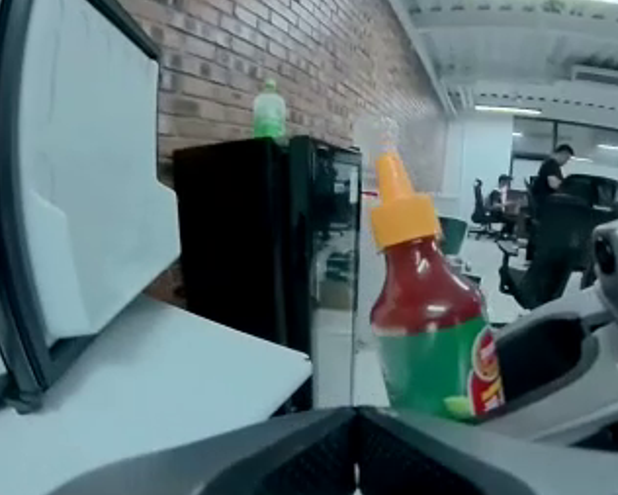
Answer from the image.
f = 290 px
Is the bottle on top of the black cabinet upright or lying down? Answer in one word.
Upright
What's the depth to the black cabinet near [270, 239] (cm)?
About 64.7cm.
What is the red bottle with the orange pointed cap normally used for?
It is normally used for squeezing sauce onto food.
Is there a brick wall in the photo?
Yes, there is a brick wall behind the black cabinet.
How far is pixel [231, 51] from me, looking through this camera (cm)?
About 88.4cm.
